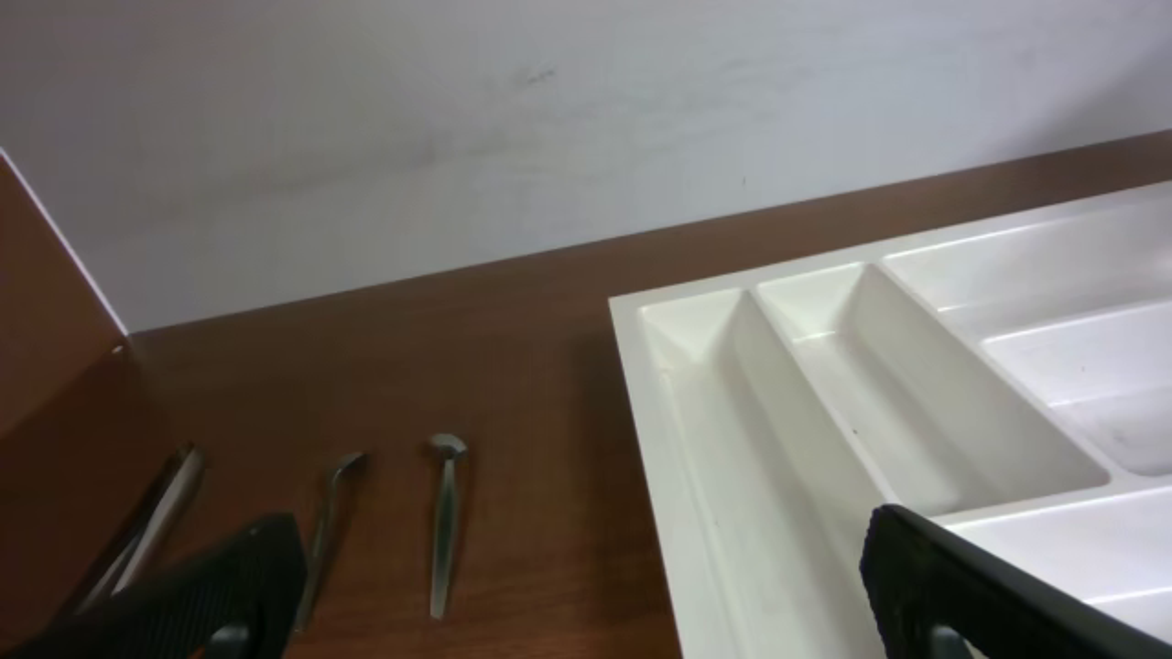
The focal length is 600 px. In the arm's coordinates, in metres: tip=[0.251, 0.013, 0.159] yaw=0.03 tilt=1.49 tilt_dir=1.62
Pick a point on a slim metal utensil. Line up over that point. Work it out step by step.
Slim metal utensil: pixel (445, 442)
Spot straight below the gripper: below the image
Error right in the image ~ -0.129 m
Error up in the image ~ 0.233 m
Image right, in the arm's axes = (cos(yaw), sin(yaw)) = (cos(0.03), sin(0.03)) = (1.000, 0.030)
Image up, in the arm's axes = (-sin(yaw), cos(yaw)) = (-0.030, 1.000)
Move = error right * image right + error up * image up = -0.129 * (1.000, 0.030) + 0.233 * (-0.030, 1.000) = (-0.136, 0.229) m
Target = tip + move = (0.251, 0.013) + (-0.136, 0.229) = (0.115, 0.242) m
Length of the move = sqrt((-0.136)**2 + 0.229**2) = 0.266 m
Lined up before moving (within 0.02 m)? 0.266 >= 0.02, so no
